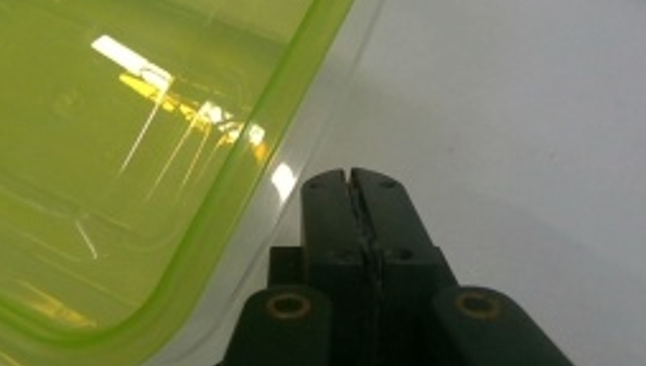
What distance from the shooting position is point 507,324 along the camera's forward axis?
68 mm

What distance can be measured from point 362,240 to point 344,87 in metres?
0.078

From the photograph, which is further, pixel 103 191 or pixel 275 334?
pixel 103 191

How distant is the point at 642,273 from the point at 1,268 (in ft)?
0.510

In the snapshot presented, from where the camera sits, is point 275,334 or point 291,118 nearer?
point 275,334

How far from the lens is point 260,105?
0.493 feet

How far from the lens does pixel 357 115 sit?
0.151m

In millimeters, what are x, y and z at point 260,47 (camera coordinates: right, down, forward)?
(-18, -39, 159)

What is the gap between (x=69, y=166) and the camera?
5.67 inches

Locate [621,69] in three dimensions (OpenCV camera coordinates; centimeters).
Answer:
(8.1, -3.1, 15.2)

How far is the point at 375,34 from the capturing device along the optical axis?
0.524ft

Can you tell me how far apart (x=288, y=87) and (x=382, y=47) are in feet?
0.097

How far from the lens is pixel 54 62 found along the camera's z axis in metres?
0.159

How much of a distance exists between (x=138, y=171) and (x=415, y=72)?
8.0 centimetres

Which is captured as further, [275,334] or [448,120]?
[448,120]

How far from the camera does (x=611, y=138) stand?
0.146 metres

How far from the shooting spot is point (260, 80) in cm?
15.5

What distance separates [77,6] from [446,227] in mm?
127

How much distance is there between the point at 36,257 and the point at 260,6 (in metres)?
0.093

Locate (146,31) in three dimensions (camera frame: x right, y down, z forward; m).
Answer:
(-0.052, -0.045, 0.161)

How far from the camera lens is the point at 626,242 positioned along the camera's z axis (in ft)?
0.447
